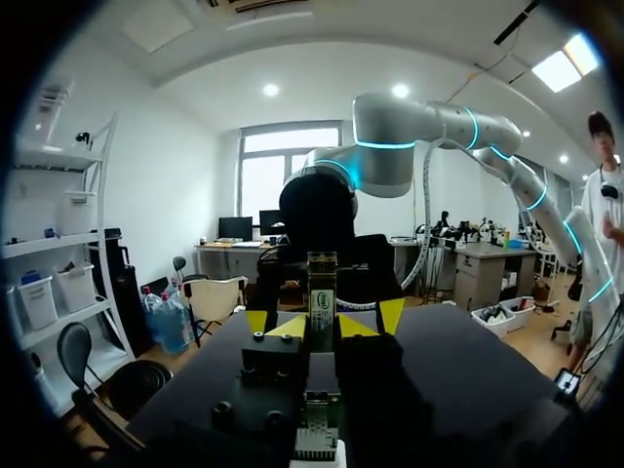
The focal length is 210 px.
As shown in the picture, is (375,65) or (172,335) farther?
(375,65)

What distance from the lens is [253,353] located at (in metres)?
0.070

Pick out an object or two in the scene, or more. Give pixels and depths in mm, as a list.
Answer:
- module (322, 289): 103 mm

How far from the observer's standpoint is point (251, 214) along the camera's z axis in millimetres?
3180

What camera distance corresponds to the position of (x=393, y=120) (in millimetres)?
237

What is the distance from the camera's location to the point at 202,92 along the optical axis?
5.518 ft

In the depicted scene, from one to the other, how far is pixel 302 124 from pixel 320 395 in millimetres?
3403

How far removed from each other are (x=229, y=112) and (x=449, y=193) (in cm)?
345.5

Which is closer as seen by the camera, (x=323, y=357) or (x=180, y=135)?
(x=323, y=357)

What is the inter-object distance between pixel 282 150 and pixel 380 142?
312.0 centimetres

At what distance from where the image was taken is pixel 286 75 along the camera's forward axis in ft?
5.538

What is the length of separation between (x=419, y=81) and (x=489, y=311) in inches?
98.24

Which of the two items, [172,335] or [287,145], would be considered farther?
[287,145]

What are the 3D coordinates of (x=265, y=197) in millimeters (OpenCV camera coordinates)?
(-884, -650, 3129)

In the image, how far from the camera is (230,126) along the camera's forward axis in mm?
2758

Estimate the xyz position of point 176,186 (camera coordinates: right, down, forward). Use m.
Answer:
(-1.804, -0.646, 2.041)

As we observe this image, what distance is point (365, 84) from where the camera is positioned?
1.847 meters

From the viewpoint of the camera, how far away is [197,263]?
2.479 m
